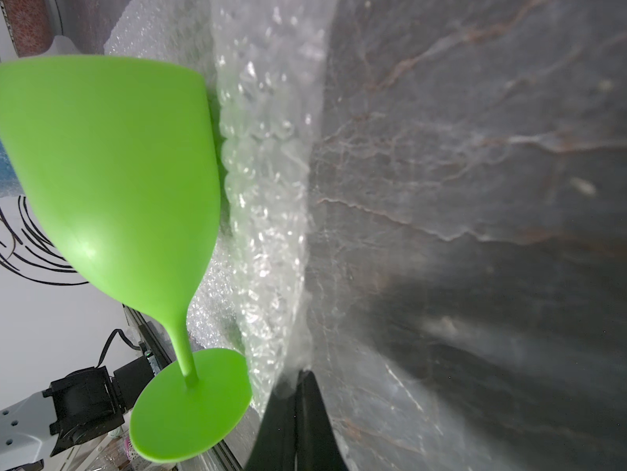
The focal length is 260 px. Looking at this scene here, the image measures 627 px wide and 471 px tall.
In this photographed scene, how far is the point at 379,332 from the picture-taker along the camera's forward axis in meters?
0.099

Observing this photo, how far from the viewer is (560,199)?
5.8 centimetres

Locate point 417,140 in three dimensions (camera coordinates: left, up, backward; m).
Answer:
(-0.028, 0.024, -0.073)

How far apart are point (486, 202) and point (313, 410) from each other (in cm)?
6.8

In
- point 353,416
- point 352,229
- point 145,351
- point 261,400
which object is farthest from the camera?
point 145,351

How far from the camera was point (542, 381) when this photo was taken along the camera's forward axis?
69 millimetres

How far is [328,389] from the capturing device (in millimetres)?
129

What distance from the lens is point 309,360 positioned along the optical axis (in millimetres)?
134

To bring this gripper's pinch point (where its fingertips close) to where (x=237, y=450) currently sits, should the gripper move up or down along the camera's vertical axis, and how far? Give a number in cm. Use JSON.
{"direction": "down", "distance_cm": 15.3}

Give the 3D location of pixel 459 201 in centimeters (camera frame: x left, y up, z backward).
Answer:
(-3.7, 0.8, -7.1)

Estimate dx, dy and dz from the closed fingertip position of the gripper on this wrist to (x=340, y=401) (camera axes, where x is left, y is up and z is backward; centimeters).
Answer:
(-1.9, -2.3, -3.1)

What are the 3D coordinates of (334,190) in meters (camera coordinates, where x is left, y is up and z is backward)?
(-0.007, 0.015, -0.097)

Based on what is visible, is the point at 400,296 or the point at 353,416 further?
the point at 353,416

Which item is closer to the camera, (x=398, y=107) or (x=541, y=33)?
(x=541, y=33)

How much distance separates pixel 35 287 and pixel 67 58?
72.2cm

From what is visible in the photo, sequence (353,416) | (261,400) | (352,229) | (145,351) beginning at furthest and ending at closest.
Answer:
(145,351), (261,400), (353,416), (352,229)

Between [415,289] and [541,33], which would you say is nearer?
[541,33]

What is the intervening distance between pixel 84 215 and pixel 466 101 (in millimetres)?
123

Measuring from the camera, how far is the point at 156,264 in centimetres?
10.5

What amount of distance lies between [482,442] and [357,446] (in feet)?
0.205

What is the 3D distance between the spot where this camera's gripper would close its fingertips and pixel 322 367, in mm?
36

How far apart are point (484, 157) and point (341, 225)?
0.047 metres

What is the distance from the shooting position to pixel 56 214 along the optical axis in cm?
8.8

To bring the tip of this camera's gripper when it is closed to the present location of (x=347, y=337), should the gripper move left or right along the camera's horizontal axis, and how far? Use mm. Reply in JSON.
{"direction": "right", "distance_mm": 20}

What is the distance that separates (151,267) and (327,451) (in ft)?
0.296

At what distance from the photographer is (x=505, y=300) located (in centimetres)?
7.0

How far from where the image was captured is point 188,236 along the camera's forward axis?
4.30 inches
